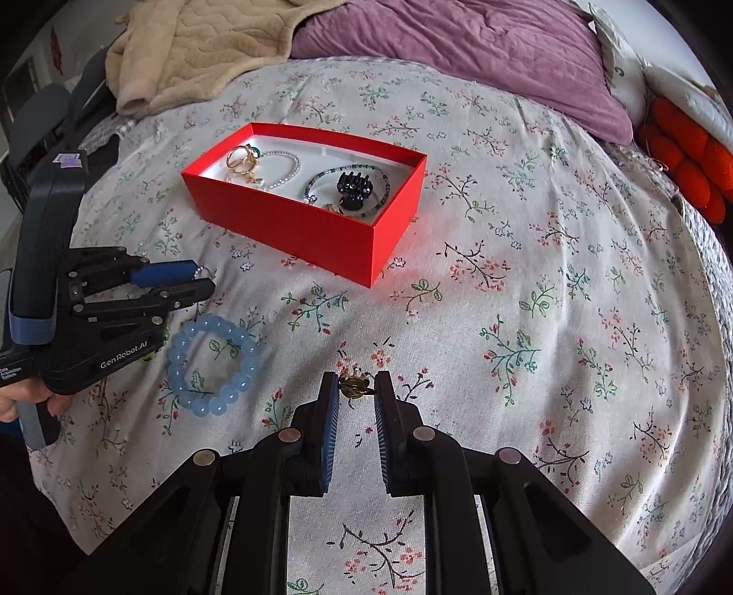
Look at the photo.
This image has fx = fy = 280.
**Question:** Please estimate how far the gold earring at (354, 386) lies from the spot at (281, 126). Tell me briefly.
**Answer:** Looks like 235 millimetres.

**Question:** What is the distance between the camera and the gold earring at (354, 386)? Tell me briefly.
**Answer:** It's about 125 millimetres away.

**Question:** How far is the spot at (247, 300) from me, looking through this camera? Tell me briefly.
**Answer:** Approximately 187 millimetres.

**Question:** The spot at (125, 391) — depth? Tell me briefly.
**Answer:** Its depth is about 150 millimetres.

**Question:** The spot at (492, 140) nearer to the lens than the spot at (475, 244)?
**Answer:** No.

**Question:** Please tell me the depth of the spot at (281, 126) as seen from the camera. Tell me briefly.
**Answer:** Its depth is about 215 millimetres.

